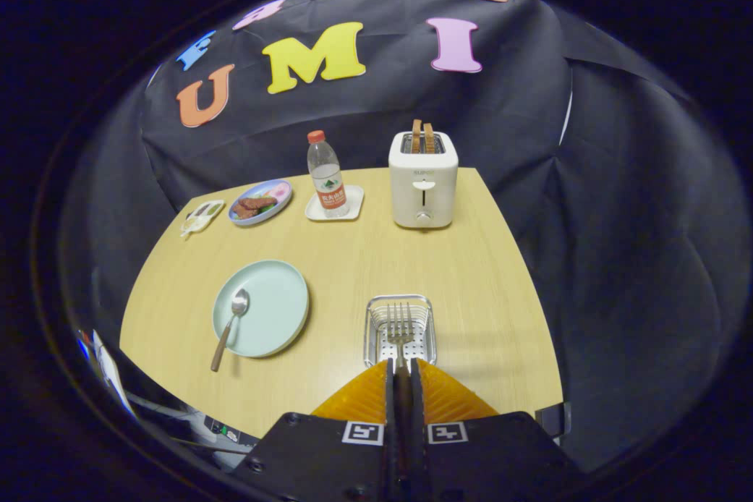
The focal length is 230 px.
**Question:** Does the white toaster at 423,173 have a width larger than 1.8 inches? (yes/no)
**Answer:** Yes.

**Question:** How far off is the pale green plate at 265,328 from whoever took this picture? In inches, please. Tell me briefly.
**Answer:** 12.5 inches, roughly.

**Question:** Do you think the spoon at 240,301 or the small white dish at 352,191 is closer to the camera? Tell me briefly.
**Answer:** Closer: the spoon

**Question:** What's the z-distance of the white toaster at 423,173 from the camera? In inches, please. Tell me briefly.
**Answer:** Depth: 14.1 inches.

